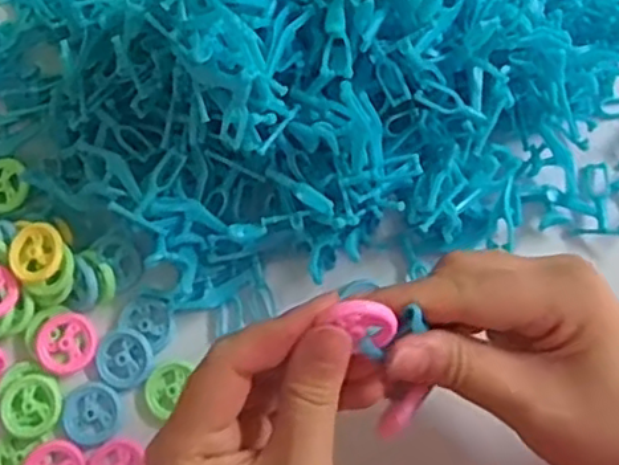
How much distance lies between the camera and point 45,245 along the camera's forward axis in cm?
38.9

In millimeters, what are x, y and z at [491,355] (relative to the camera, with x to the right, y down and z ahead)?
(67, 44, 290)

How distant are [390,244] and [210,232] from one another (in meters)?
0.10

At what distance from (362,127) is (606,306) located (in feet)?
0.45

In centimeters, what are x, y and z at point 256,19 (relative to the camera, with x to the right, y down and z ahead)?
(-2.4, -9.9, 34.4)

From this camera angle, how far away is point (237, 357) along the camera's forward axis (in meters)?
0.28

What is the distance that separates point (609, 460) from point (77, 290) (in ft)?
0.85

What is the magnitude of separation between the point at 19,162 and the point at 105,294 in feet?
0.29

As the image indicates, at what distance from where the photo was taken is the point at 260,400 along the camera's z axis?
0.981 feet

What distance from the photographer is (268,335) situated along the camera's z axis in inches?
10.90

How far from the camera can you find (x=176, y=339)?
405mm

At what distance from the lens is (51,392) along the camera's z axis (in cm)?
39.7

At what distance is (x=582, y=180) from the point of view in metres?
0.41

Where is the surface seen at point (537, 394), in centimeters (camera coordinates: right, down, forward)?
(8.4, 5.8, 29.0)

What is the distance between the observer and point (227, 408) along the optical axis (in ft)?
0.92

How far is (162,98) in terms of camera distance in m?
0.38

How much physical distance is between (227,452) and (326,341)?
53 mm

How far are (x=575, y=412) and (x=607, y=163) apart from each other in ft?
0.59
